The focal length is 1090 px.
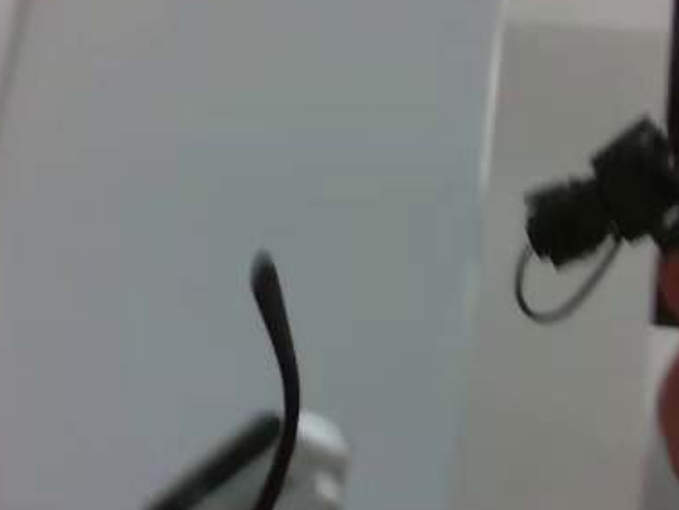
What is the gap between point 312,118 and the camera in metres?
0.85

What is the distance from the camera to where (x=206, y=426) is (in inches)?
30.57

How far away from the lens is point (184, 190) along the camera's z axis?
0.83m

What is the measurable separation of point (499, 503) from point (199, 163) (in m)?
1.26

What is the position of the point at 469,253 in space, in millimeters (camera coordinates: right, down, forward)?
(98, -1, 832)

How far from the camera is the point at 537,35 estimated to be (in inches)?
84.24

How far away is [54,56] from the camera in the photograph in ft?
2.84

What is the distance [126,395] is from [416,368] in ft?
0.69

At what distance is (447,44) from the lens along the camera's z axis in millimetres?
879

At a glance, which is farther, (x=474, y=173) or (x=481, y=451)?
(x=481, y=451)

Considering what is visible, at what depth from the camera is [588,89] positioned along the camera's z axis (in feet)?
6.86

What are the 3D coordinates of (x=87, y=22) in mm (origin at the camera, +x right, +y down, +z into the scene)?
(-200, -184, 877)

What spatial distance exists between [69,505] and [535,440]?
1.32 metres

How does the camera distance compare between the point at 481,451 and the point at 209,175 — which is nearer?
the point at 209,175

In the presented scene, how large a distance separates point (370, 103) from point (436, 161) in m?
0.07

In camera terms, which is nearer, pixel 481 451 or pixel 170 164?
pixel 170 164

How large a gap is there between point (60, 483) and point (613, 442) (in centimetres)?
138.5

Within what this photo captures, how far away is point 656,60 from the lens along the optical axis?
6.813 feet

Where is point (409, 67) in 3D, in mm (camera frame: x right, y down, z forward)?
(55, -147, 871)

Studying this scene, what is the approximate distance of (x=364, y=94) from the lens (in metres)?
0.86

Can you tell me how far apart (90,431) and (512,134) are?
4.803 feet
